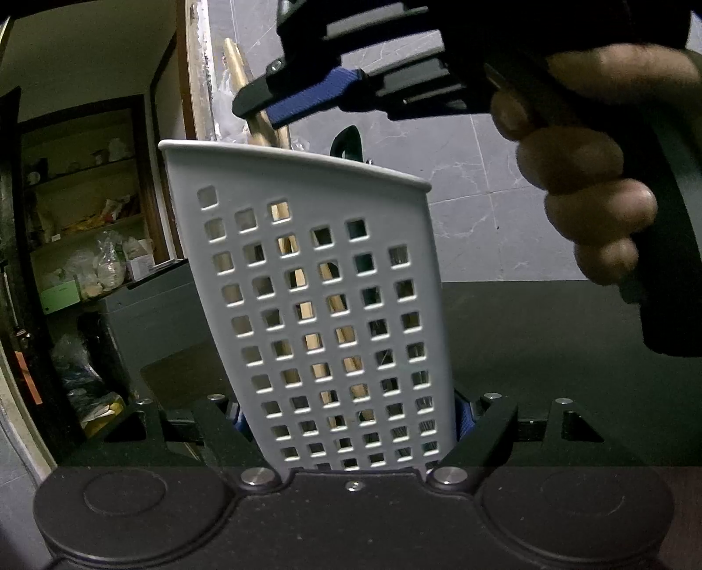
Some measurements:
- For this image, determine the depth of point (441, 126). A rough figure will do.
- 47 cm
- Distance of point (292, 268) from the lens? A rough figure will do.
- 9 cm
- What's the length of the vector from point (600, 245) to point (345, 314)? A rough figure will do.
- 8 cm
- What distance separates point (119, 301) from the camera? A rough figure will do.
- 89 cm
- How far does the camera sit from point (345, 314)? A rough figure will do.
- 9 cm
- Measure how far point (441, 126) and point (603, 142) are from each other. A rough figure will do.
- 48 cm
- Range to point (600, 245)? A rough figure will do.
- 8 cm
